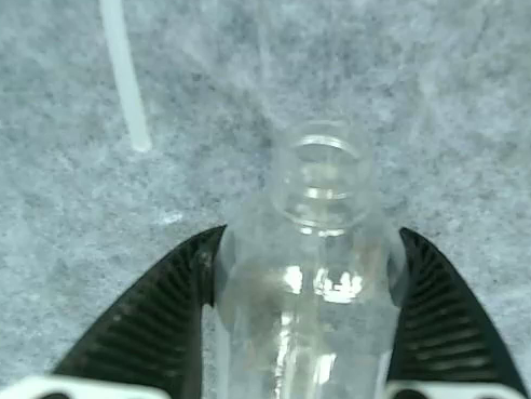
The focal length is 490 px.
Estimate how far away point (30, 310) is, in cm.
14.5
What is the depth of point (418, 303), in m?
0.097
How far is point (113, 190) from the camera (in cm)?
12.2
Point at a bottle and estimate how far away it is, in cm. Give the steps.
Position in the image: (311, 275)
Edges: (216, 265), (405, 265)
Span in the image = 405 - 216 = 189 px
Physical span ~ 4.4 cm
Depth = focal length * physical span / span in the image = 490 * 4.4 / 189 = 11.4 cm
